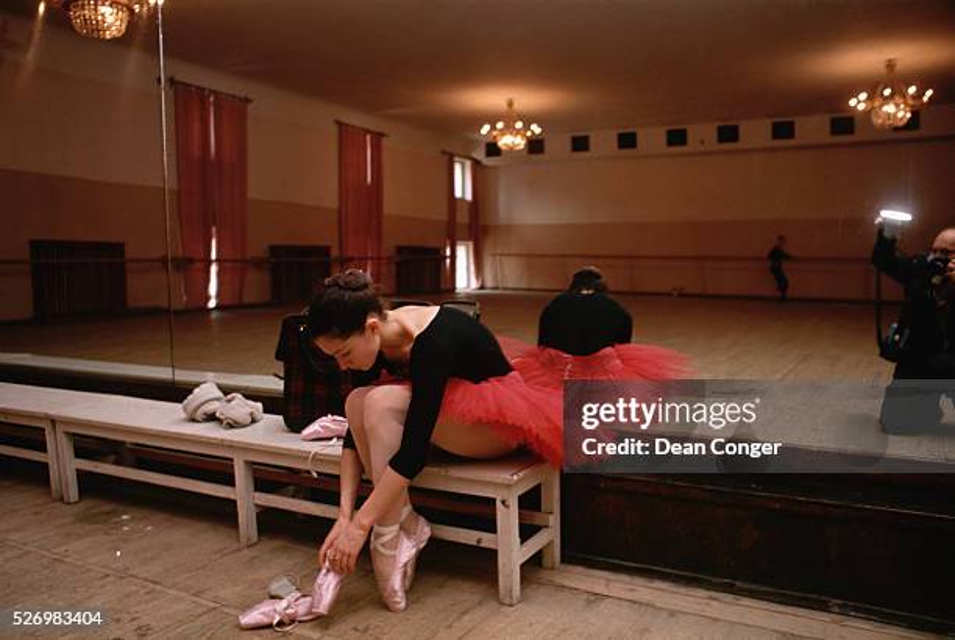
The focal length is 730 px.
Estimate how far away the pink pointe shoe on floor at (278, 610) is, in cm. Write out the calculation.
Edge pixels: (238, 620), (312, 605)
True size ≈ 19.3 cm
Apparent size = √((312 - 238)² + (620 - 605)²) = 76 px
Distance from the camera = focal length × true size / apparent size = 730 × 19.3 / 76 = 185.4 cm
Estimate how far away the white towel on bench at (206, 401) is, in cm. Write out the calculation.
Edge pixels: (218, 386), (187, 420)
True size ≈ 16.6 cm
Apparent size = √((218 - 187)² + (420 - 386)²) = 46 px
Distance from the camera = focal length × true size / apparent size = 730 × 16.6 / 46 = 263.4 cm
